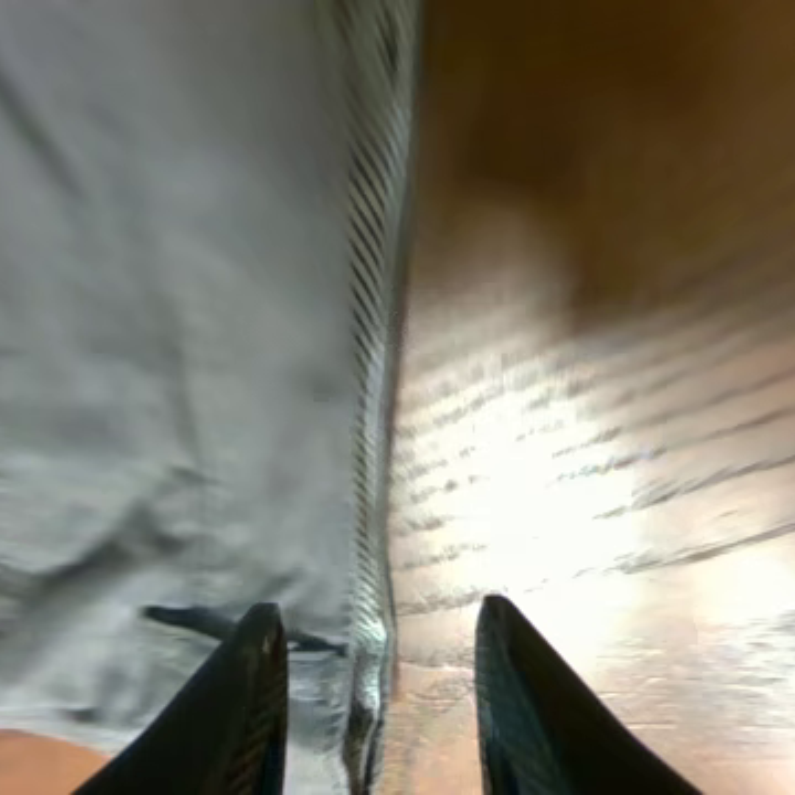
To aim the arm at the grey cloth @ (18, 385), jog it 3.4 inches left and 0.1 inches up.
To be level with the grey cloth, the gripper must still advance 3.3 inches.
